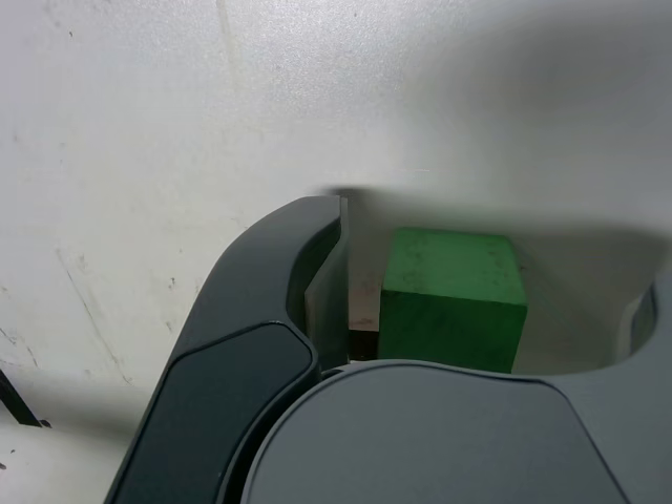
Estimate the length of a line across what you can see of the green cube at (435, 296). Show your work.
True span ≈ 3.8 cm
Opposite edges: (383, 290), (526, 307)
Apparent span = sqrt((526 - 383)^2 + (307 - 290)^2) = 144 px
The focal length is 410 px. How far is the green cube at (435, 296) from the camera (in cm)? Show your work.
Distance = focal length * true span / apparent span = 410 * 3.8 / 144 = 10.8 cm
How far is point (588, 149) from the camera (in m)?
0.119
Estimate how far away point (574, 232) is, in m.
0.132
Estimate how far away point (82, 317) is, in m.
0.213
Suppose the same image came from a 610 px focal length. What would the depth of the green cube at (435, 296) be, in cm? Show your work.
Distance = focal length * true span / apparent span = 610 * 3.8 / 144 = 16.1 cm
